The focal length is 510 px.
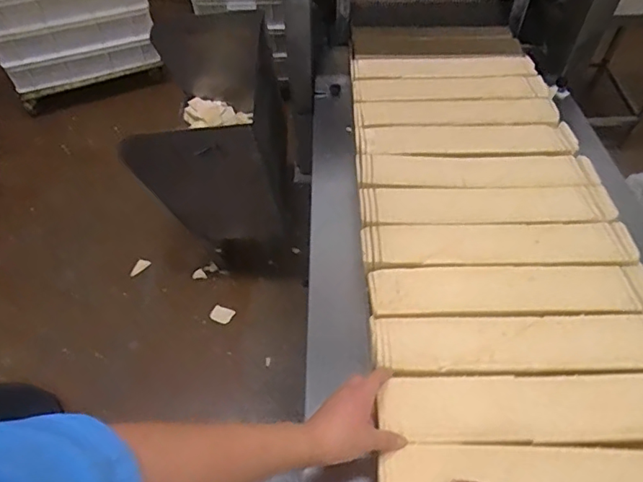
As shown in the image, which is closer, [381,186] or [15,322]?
[381,186]

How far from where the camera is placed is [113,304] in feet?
6.122

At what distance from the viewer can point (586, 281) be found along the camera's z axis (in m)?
0.687

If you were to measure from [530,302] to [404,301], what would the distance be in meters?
0.163

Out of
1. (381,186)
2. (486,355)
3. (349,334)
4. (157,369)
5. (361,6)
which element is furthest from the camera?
(157,369)

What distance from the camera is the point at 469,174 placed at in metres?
0.846

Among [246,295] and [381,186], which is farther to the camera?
[246,295]

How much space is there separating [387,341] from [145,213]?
1518 mm

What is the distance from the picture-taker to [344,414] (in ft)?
1.657

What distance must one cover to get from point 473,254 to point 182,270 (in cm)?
138.3

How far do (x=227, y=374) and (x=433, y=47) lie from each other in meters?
1.185

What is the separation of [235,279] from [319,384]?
124.4cm

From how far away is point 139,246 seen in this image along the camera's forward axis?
6.330 ft

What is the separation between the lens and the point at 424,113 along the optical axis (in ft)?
3.225

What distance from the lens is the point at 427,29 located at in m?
1.248

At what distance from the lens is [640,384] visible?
590 millimetres

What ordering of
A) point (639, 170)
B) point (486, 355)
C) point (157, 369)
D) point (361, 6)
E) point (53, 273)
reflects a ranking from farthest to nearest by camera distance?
point (639, 170) > point (53, 273) > point (157, 369) > point (361, 6) > point (486, 355)

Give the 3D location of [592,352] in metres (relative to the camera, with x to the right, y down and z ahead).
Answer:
(0.327, 0.134, 0.616)

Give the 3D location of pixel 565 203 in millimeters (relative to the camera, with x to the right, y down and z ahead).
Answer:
(378, -57, 791)

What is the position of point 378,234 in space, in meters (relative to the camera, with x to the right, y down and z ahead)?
(0.085, -0.010, 0.760)

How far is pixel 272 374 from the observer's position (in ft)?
5.521

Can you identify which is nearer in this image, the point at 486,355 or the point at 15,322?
the point at 486,355

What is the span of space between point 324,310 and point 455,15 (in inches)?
34.22
